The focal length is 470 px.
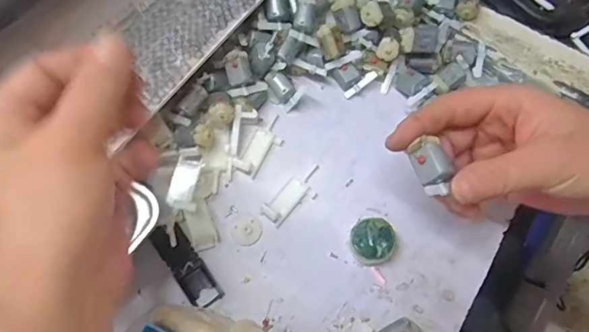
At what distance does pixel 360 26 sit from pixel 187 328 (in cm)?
26.4

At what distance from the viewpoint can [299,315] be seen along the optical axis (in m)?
0.338

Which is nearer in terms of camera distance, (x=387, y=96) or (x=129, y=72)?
(x=129, y=72)

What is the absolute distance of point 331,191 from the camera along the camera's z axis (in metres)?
0.370

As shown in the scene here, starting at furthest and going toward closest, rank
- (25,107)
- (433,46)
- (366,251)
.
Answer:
1. (433,46)
2. (366,251)
3. (25,107)

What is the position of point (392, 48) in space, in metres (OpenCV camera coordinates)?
(0.079, -0.095, 0.377)

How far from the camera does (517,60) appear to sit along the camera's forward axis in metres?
0.394

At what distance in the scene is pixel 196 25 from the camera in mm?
352

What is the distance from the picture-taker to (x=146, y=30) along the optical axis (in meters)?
0.350

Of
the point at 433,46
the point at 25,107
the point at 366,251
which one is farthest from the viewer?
the point at 433,46

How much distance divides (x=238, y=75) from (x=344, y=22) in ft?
0.322

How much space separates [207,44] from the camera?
0.351 metres

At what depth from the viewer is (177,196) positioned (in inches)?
13.66

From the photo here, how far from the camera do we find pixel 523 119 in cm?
26.6

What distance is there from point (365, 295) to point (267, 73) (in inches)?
7.56

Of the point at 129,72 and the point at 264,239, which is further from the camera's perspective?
the point at 264,239

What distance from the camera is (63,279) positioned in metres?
0.167

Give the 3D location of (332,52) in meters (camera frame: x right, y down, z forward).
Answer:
(0.031, -0.092, 0.376)

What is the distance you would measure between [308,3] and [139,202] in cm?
20.2

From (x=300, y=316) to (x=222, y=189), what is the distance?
4.46 inches

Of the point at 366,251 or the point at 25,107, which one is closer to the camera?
the point at 25,107

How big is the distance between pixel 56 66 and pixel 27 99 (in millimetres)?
20

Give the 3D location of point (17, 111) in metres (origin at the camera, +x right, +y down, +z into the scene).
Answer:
(-0.115, -0.023, 0.193)
